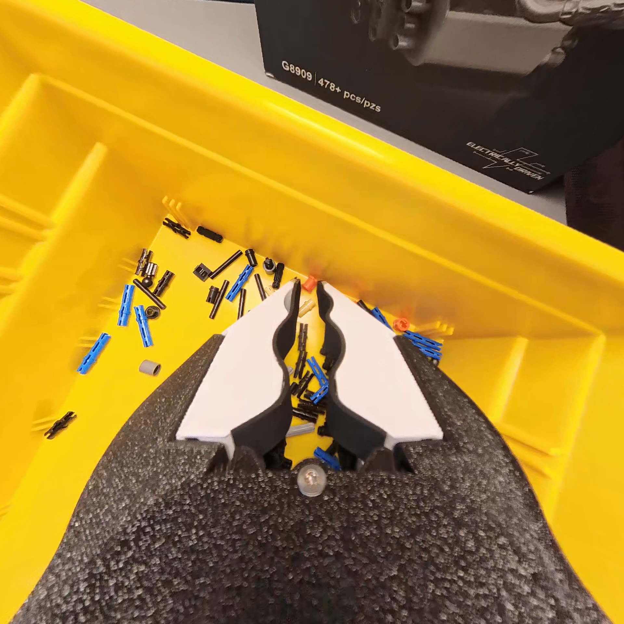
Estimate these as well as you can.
What depth would a depth sensor at the camera report for pixel (326, 90)? Answer: Somewhere near 162 mm.
What depth would a depth sensor at the camera report for the grey sleeve near (149, 367)? Answer: Somewhere near 140 mm.
What depth would a depth sensor at the camera report for the black box near (439, 101)? Answer: Somewhere near 139 mm.
What depth would a depth sensor at the camera report for the yellow bin near (337, 189)? Answer: Somewhere near 75 mm.
What depth would a depth sensor at the camera report for pixel (14, 208)? Answer: Somewhere near 90 mm.
What depth would a depth sensor at the camera report for pixel (260, 21)? Answer: Somewhere near 140 mm.
